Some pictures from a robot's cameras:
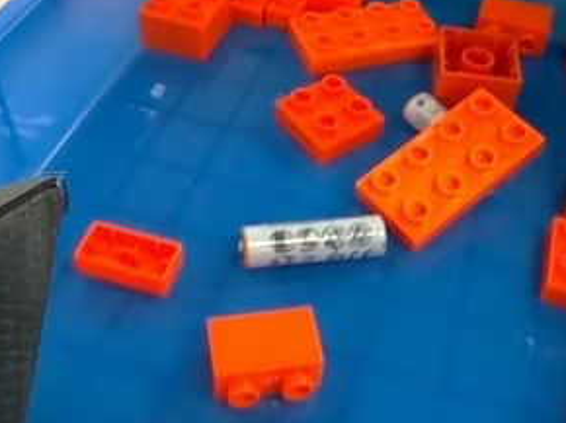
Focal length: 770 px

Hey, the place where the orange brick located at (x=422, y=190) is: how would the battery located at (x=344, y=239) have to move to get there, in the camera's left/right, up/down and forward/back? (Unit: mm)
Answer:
right 28 mm, then up 14 mm, then forward 15 mm
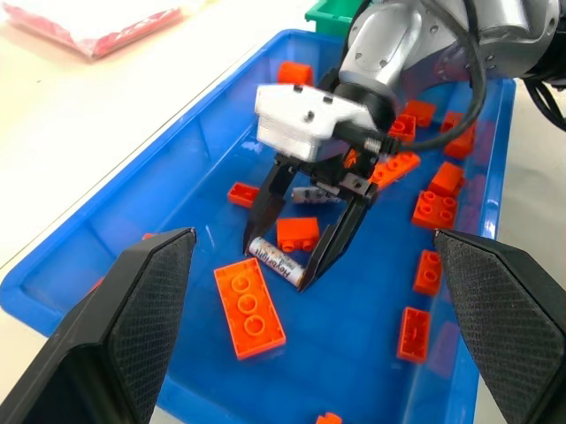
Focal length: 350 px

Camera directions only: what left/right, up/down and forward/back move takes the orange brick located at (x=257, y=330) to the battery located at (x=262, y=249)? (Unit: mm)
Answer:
right 1 mm, then up 44 mm, then forward 35 mm
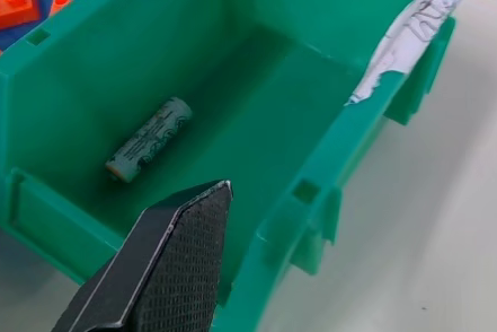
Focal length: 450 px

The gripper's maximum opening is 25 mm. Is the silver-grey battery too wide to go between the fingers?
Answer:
nope
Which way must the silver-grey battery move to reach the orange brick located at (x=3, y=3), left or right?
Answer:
left
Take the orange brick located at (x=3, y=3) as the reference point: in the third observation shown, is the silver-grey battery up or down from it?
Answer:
down
